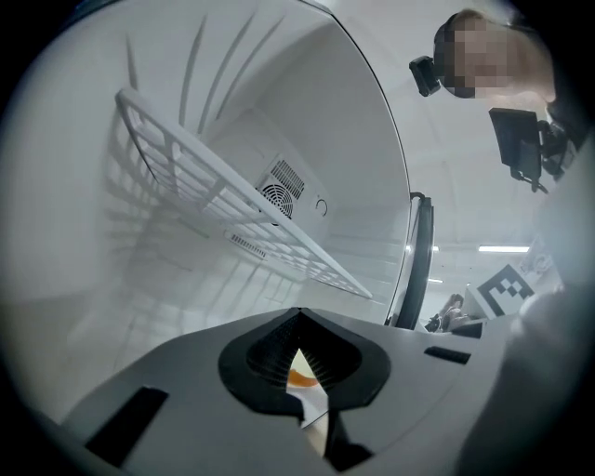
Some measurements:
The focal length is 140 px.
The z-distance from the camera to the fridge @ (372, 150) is 21.4 centimeters.
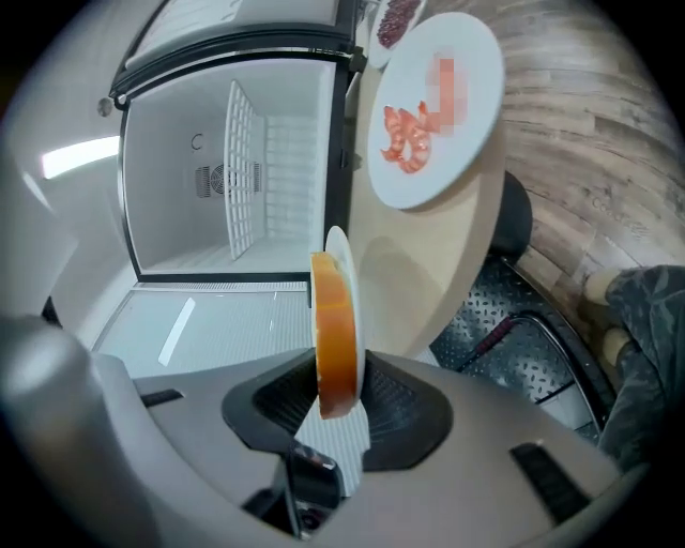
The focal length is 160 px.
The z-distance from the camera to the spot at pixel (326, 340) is 8.5 centimeters.
